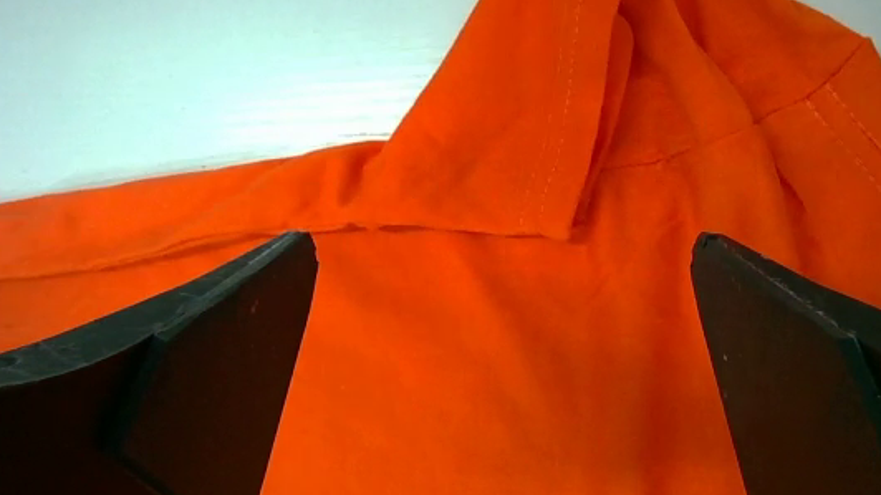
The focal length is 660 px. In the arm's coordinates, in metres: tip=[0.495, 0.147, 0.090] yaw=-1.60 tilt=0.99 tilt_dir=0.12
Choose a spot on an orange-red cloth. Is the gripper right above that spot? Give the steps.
Orange-red cloth: at (502, 394)
Spot straight below the gripper: (554, 243)
Gap right in the image ≈ -0.021 m
Gap up in the image ≈ -0.054 m
Image right, in the arm's axes = (cos(yaw), sin(yaw)) = (cos(-1.60), sin(-1.60)) = (-0.029, -1.000)
Image up, in the arm's axes = (-sin(yaw), cos(yaw)) = (1.000, -0.029)
Move = gap right × image right + gap up × image up = -0.021 × (-0.029, -1.000) + (-0.054) × (1.000, -0.029) = (-0.053, 0.023) m
Target = tip + move = (0.495, 0.147) + (-0.053, 0.023) = (0.442, 0.170) m
Distance to move = √((-0.053)² + 0.023²) = 0.058 m
Lined up (within 0.02 m)? 0.058 ≥ 0.02, so no
